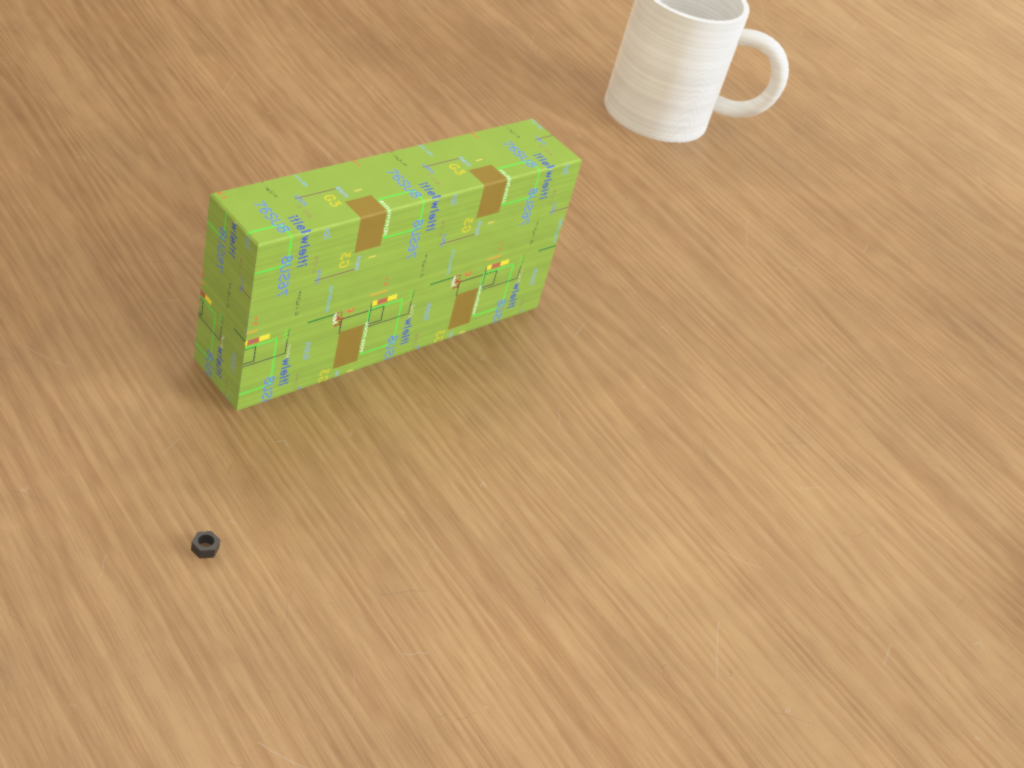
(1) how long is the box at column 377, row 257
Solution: I'd put the box at column 377, row 257 at 18.0 cm.
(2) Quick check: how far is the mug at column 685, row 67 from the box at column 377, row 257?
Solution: The distance is about 31.4 cm.
